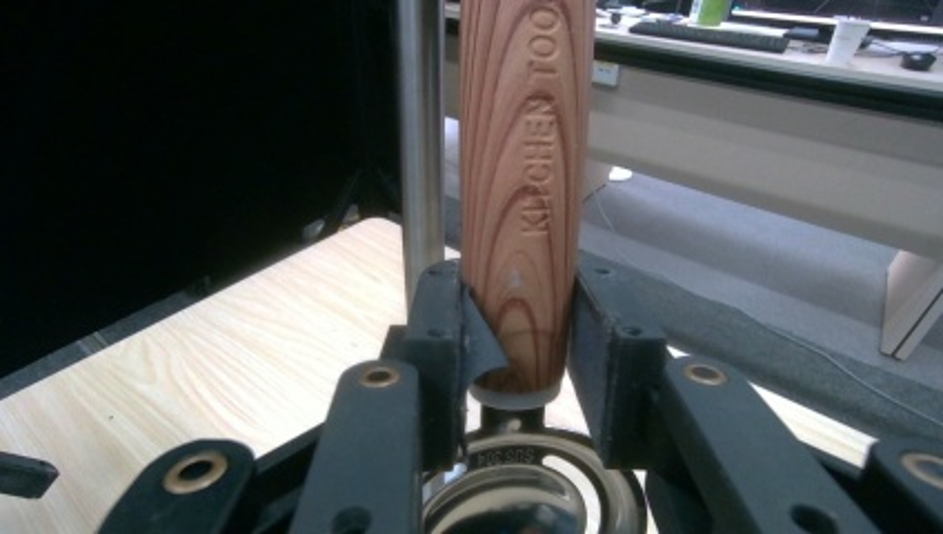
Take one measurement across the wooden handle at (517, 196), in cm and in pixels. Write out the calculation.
Real size ≈ 2.2 cm
Opposite edges: (461, 196), (581, 196)
Apparent size = 581 − 461 = 120 px
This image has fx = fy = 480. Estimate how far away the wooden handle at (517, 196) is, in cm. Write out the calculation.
Distance = focal length × real size / apparent size = 480 × 2.2 / 120 = 8.8 cm
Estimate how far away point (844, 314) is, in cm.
223.8
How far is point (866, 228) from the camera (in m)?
1.73
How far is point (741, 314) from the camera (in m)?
2.20
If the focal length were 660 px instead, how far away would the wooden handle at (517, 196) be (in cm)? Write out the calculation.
Distance = focal length × real size / apparent size = 660 × 2.2 / 120 = 12.1 cm
